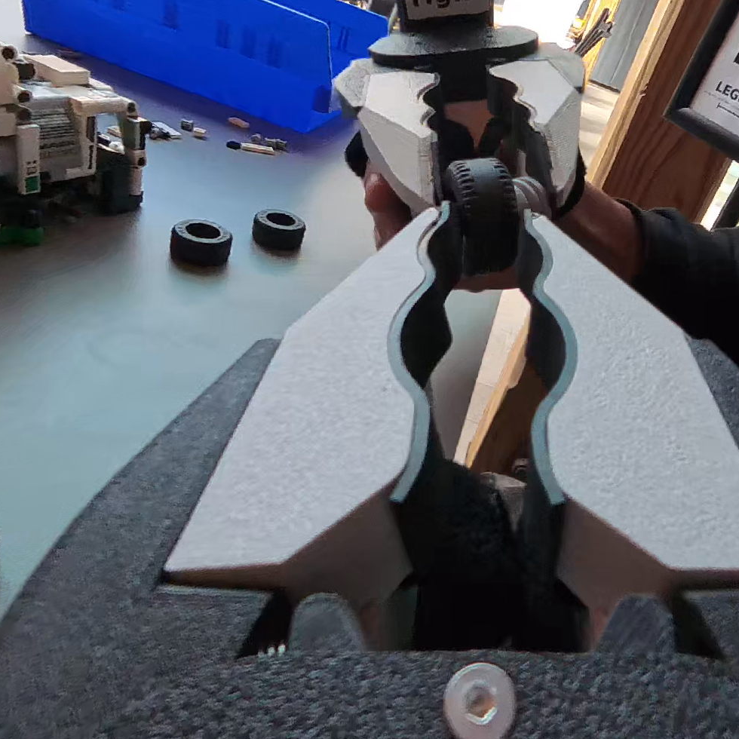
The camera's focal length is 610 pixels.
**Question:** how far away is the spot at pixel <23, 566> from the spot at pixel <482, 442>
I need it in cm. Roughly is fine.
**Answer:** 100

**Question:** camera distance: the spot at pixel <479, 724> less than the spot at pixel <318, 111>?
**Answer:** Yep.

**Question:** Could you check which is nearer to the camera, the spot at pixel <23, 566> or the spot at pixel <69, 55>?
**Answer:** spot at pixel <23, 566>

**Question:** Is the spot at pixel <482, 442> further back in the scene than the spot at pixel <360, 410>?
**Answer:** Yep.

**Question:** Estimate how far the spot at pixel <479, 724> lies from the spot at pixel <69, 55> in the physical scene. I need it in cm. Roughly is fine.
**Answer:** 65

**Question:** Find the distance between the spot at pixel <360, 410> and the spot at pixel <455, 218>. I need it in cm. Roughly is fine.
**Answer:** 6

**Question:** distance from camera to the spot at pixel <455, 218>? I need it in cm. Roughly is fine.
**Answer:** 13

